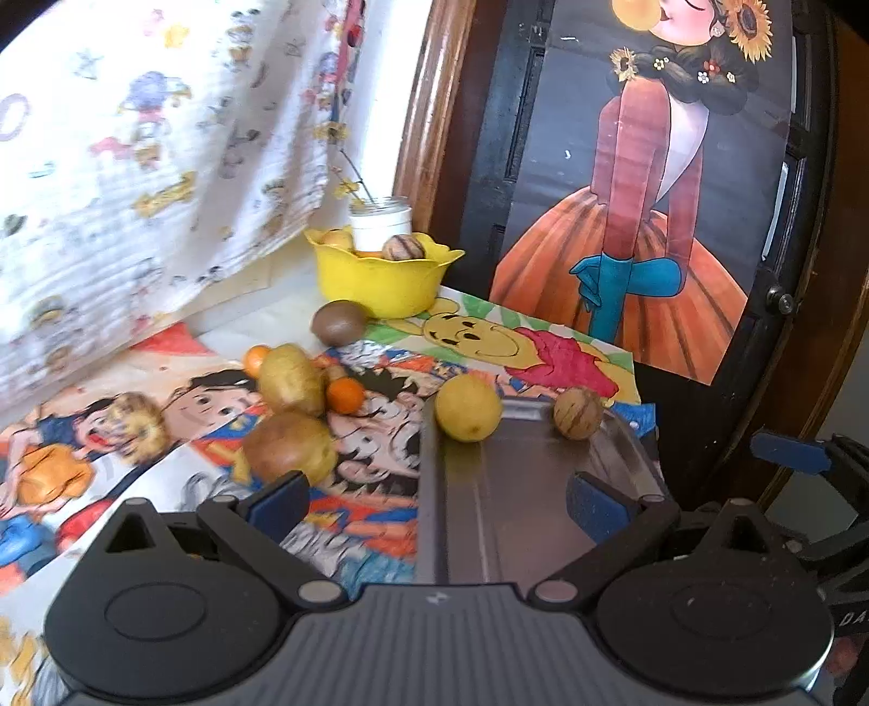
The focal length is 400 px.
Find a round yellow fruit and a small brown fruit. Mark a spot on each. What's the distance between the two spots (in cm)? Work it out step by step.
Round yellow fruit: pixel (468, 405), depth ≈ 32.3 cm
Small brown fruit: pixel (577, 413), depth ≈ 34.4 cm
Offset across the image ≈ 10.0 cm
Depth offset = 34.4 − 32.3 = 2.1 cm
Distance = √(offset across the image² + depth offset²) = √(10.0² + 2.1²) = 10.2 cm
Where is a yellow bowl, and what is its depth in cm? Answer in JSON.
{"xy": [396, 290], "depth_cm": 49.2}
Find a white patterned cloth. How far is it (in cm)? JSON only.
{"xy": [164, 148], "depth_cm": 23.2}
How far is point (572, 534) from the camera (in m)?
0.260
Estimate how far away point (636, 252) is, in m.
0.758
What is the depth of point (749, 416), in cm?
77.8
